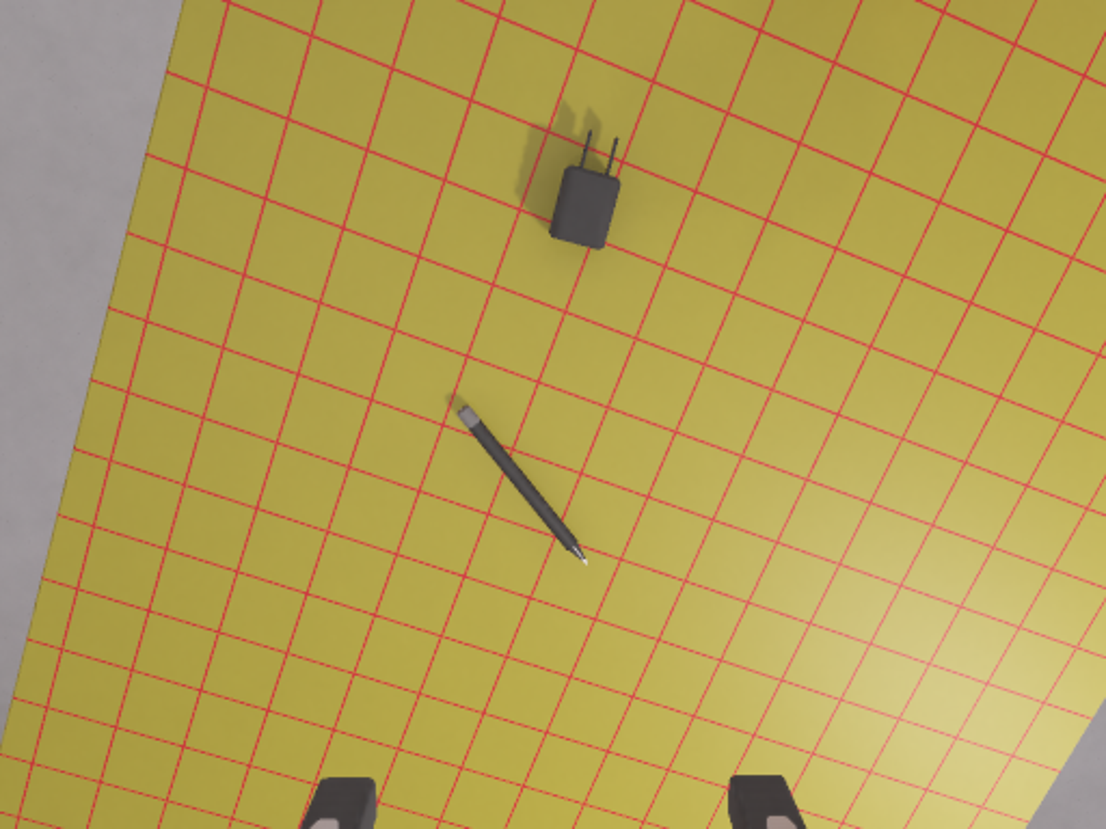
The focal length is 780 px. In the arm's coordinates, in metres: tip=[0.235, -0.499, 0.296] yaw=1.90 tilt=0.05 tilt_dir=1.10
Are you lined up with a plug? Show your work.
Plug: pixel (586, 204)
Going straight down, the gripper lands at: (533, 412)
Gap right in the picture ≈ 0.024 m
Gap up in the picture ≈ 0.105 m
Picture right, in the arm's axes = (cos(yaw), sin(yaw)) = (cos(1.90), sin(1.90)) = (-0.323, 0.946)
Picture up, in the arm's axes = (-sin(yaw), cos(yaw)) = (-0.946, -0.323)
Move = gap right × picture right + gap up × picture up = 0.024 × (-0.323, 0.946) + 0.105 × (-0.946, -0.323) = (-0.107, -0.011) m
New position = tip + move = (0.235, -0.499) + (-0.107, -0.011) = (0.128, -0.510) m
Length of the move = √((-0.107)² + (-0.011)²) = 0.108 m
Lined up (within 0.02 m)? 0.108 ≥ 0.02, so no
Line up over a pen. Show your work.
Pen: pixel (519, 480)
Going straight down, the gripper lands at: (533, 412)
Gap right in the picture ≈ -0.008 m
Gap up in the picture ≈ -0.034 m
Picture right, in the arm's axes = (cos(yaw), sin(yaw)) = (cos(1.90), sin(1.90)) = (-0.323, 0.946)
Picture up, in the arm's axes = (-sin(yaw), cos(yaw)) = (-0.946, -0.323)
Move = gap right × picture right + gap up × picture up = -0.008 × (-0.323, 0.946) + (-0.034) × (-0.946, -0.323) = (0.035, 0.003) m
New position = tip + move = (0.235, -0.499) + (0.035, 0.003) = (0.270, -0.496) m
Length of the move = √(0.035² + 0.003²) = 0.035 m
Lined up to begin with (within 0.02 m)? 0.035 ≥ 0.02, so no
